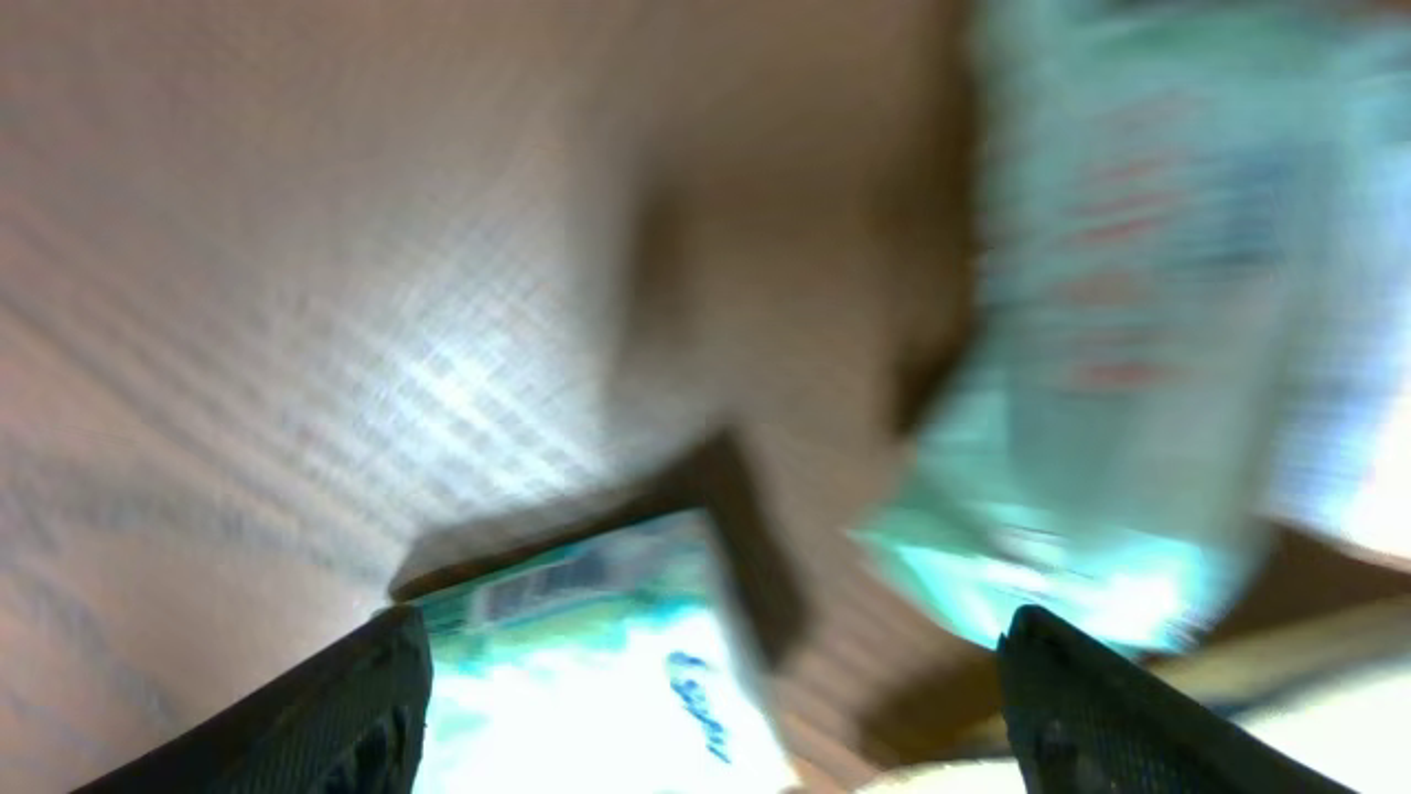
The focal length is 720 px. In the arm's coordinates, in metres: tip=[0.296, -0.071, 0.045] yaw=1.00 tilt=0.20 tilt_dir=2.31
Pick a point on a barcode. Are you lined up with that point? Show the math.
Barcode: pixel (561, 583)
Going straight down, the gripper lands at: (695, 527)
Offset right in the image ≈ -0.026 m
Offset up in the image ≈ -0.012 m
Image right, in the arm's axes = (cos(yaw), sin(yaw)) = (cos(1.00), sin(1.00)) = (0.540, 0.841)
Image up, in the arm's axes = (-sin(yaw), cos(yaw)) = (-0.841, 0.540)
Move = offset right × image right + offset up × image up = -0.026 × (0.540, 0.841) + (-0.012) × (-0.841, 0.540) = (-0.004, -0.028) m
New position = tip + move = (0.296, -0.071) + (-0.004, -0.028) = (0.292, -0.099) m
Distance to move = √((-0.004)² + (-0.028)²) = 0.028 m
Lined up (within 0.02 m)? 0.028 ≥ 0.02, so no
